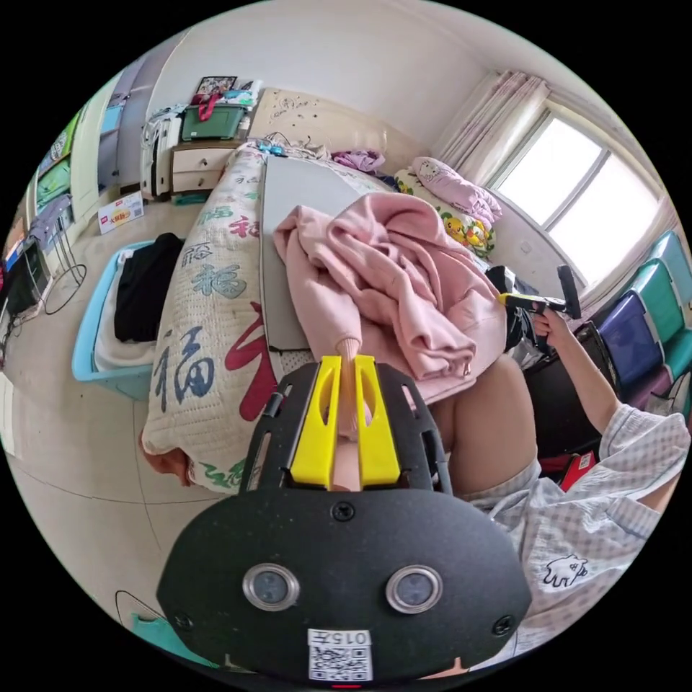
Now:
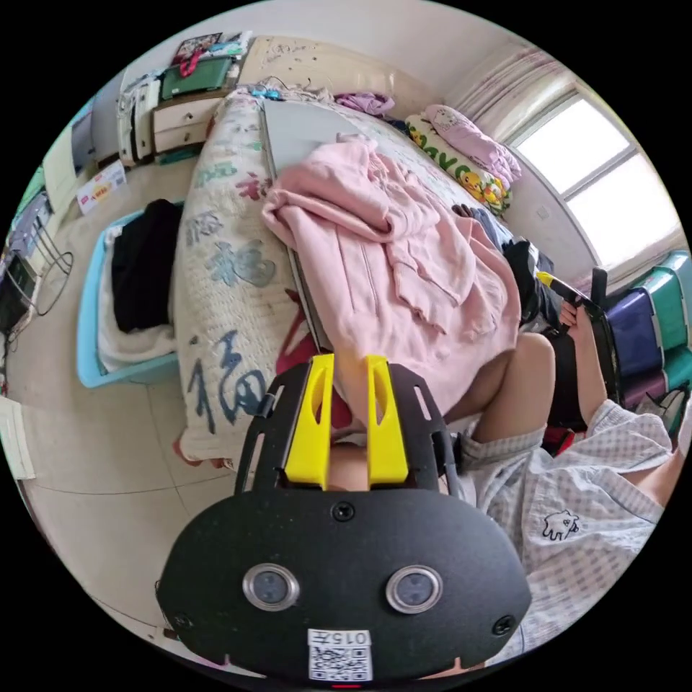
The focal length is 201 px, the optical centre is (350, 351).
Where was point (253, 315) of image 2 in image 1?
[218, 317]
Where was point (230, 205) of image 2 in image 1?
[221, 238]
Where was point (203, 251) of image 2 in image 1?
[192, 270]
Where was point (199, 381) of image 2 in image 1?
[163, 364]
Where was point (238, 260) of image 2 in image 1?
[217, 278]
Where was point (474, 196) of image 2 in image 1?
[458, 240]
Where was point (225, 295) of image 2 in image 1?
[200, 302]
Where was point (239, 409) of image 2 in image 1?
[188, 389]
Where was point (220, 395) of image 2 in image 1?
[176, 376]
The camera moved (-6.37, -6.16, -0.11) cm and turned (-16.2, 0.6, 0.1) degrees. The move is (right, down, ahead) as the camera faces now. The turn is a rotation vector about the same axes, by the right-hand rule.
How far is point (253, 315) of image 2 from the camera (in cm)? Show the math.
Same point in image 1: (218, 317)
Lens distortion: too large to triangulate
Estimated depth ≈ 19.5 cm
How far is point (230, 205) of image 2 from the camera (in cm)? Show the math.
Same point in image 1: (221, 238)
Lens distortion: too large to triangulate
Estimated depth ≈ 22.6 cm
